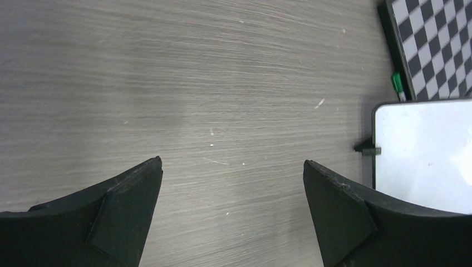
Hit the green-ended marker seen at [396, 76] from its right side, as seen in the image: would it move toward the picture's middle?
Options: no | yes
yes
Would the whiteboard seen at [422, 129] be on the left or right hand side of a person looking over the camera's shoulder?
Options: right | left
right
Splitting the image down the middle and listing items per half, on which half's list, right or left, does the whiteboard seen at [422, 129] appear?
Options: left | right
right
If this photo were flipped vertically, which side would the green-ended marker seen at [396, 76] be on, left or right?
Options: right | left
right
